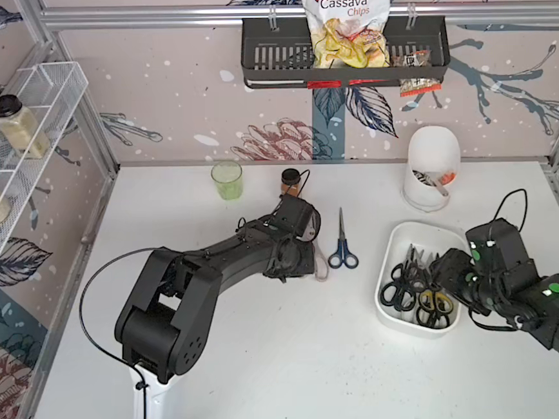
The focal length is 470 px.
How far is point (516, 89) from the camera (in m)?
1.149
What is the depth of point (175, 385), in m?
0.556
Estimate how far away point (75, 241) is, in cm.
113.2
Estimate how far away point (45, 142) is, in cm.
80.4
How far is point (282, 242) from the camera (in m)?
0.736
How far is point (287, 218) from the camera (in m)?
0.814
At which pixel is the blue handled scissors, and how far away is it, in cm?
(343, 256), 104.0 cm
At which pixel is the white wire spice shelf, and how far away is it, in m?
(27, 116), 0.759 m
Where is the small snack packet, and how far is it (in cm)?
(407, 86), 90.9 cm
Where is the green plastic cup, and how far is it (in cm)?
(228, 176), 113.4 cm
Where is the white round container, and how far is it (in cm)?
(435, 149), 107.4 cm
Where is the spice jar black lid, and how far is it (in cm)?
(13, 119), 73.9 cm
